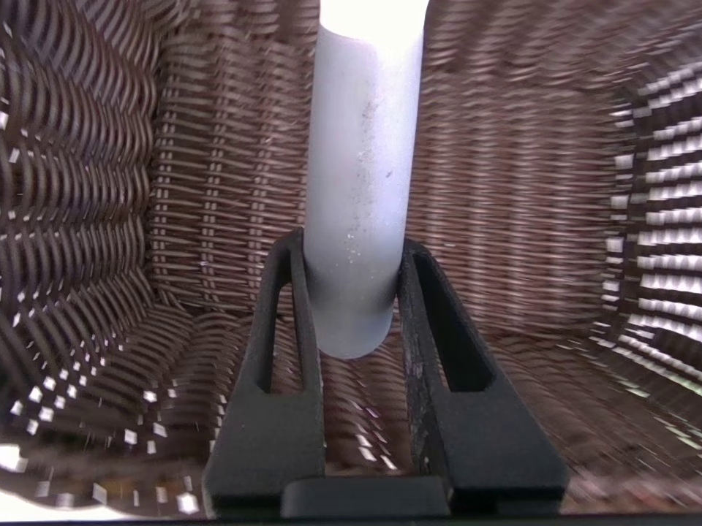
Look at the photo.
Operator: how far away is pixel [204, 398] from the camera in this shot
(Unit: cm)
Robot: 15.4cm
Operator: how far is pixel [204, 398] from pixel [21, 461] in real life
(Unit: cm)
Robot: 5.5cm
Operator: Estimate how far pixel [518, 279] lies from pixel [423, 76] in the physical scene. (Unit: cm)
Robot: 10.9cm
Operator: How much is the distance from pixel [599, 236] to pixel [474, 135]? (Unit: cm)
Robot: 8.2cm
